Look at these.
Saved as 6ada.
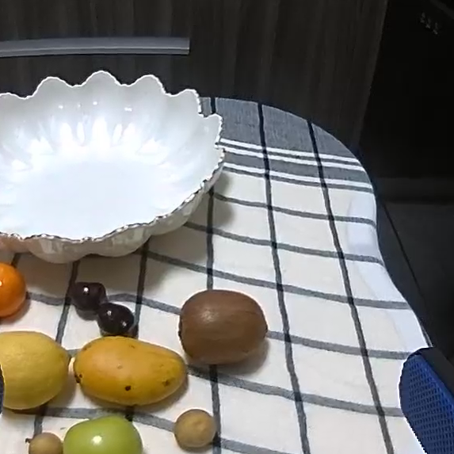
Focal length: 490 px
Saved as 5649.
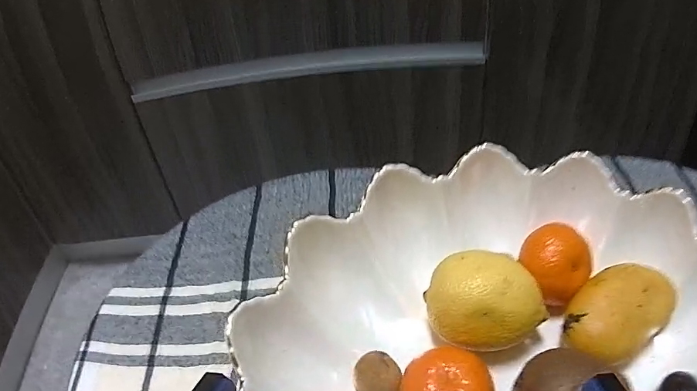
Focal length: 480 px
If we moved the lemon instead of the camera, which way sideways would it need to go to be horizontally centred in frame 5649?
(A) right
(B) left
B

